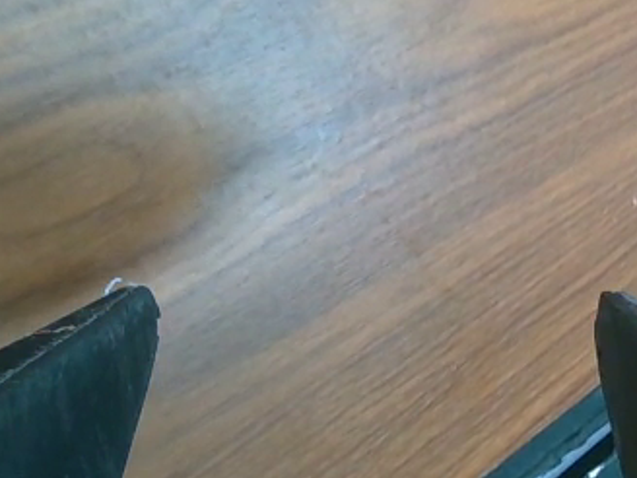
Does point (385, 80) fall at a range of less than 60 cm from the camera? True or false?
true

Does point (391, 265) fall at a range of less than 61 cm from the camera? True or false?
true

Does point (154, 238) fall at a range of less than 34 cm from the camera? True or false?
true

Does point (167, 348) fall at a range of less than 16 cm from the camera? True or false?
false

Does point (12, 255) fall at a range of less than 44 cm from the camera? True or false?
true

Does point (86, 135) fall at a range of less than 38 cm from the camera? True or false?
true

